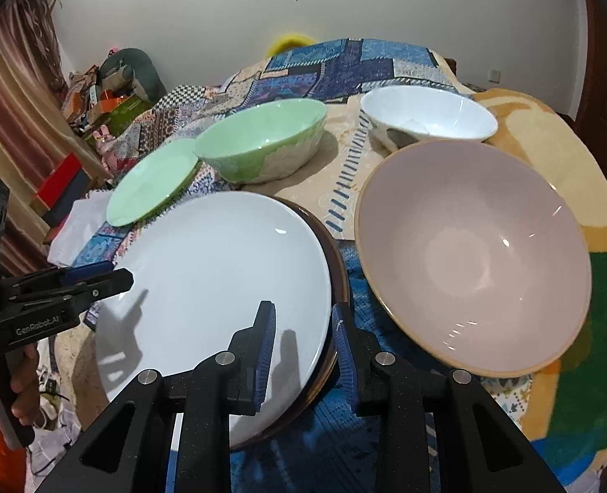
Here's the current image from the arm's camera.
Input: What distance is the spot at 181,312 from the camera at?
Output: 5.8 in.
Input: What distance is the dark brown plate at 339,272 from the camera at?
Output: 5.8 in.
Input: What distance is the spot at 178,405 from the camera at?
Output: 2.4 in.
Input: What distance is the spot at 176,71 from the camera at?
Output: 48.9 in.
